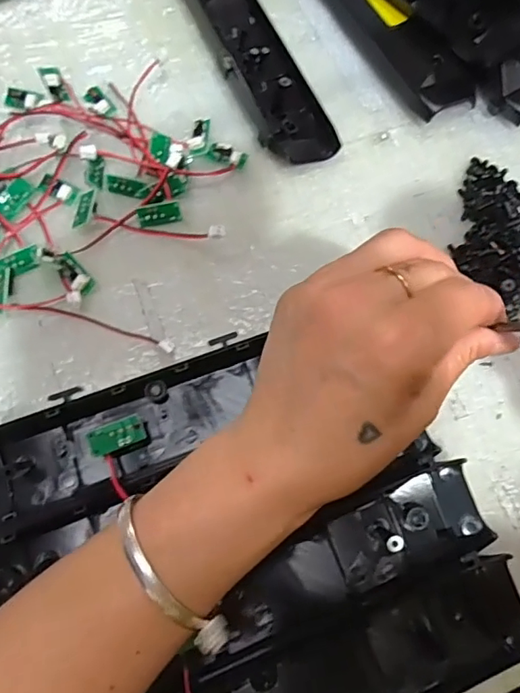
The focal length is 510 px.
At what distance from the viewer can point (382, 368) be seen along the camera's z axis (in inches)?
6.46

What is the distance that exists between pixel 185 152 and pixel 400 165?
6.06 inches

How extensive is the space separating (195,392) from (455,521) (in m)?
0.165

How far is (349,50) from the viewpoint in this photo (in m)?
0.402

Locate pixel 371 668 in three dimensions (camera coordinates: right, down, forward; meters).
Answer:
(0.058, 0.168, 0.269)

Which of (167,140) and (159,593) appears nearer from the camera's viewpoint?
(159,593)

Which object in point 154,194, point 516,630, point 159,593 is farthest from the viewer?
point 154,194

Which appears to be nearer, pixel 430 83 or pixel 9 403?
pixel 9 403

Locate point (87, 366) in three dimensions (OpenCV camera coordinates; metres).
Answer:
(-0.106, 0.012, 0.315)

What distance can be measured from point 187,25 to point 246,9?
4.9 cm

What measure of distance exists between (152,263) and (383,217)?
0.160 meters

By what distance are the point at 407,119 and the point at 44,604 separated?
376 mm

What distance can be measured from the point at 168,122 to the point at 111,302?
144 mm

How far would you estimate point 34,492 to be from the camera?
11.41 inches

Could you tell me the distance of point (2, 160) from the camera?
357 millimetres

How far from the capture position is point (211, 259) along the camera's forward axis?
0.344 metres

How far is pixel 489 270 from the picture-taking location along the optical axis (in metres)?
0.336

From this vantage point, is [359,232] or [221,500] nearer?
[221,500]

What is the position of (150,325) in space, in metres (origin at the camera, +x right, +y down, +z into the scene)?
(-0.069, -0.013, 0.325)

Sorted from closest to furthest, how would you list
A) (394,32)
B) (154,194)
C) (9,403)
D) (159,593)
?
(159,593)
(9,403)
(154,194)
(394,32)

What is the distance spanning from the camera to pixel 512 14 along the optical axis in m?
0.349

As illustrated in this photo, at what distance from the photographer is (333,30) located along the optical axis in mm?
409

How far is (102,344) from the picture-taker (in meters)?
0.318
